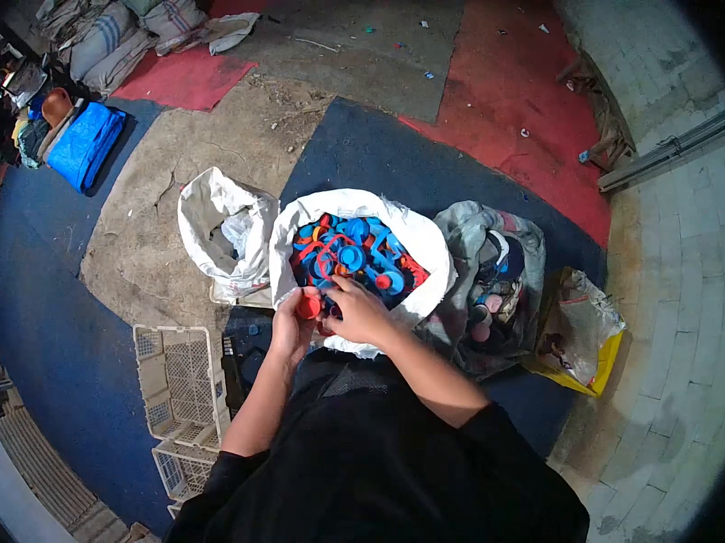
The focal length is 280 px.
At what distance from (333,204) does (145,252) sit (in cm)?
144.4

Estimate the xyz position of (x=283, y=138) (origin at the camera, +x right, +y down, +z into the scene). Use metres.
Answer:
(-0.456, -0.784, 1.456)

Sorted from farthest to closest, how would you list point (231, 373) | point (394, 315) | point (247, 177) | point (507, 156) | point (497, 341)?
point (507, 156) > point (247, 177) > point (231, 373) > point (497, 341) > point (394, 315)

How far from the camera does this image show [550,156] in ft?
5.772

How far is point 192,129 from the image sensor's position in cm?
137.3

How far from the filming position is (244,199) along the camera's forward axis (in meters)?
0.687

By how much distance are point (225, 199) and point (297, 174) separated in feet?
2.624

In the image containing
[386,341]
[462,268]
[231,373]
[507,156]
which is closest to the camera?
[386,341]

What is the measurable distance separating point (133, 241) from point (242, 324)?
0.918 m

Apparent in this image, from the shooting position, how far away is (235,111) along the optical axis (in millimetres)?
1420

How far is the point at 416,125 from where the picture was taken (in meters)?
1.600

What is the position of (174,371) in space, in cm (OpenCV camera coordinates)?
(-77.7, 41.9, 90.9)

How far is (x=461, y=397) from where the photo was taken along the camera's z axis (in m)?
0.368

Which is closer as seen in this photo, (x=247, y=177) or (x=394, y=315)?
(x=394, y=315)

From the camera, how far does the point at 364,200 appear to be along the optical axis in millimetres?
576

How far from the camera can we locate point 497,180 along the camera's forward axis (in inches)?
62.57

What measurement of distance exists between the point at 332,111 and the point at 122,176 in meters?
1.488

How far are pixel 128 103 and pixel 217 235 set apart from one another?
196.0 centimetres

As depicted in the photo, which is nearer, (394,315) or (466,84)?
(394,315)

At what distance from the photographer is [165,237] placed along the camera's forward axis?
4.438 feet

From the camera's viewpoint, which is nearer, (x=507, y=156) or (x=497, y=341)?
(x=497, y=341)

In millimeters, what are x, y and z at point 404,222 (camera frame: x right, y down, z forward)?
(87, -102, 570)

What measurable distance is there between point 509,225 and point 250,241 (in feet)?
2.562
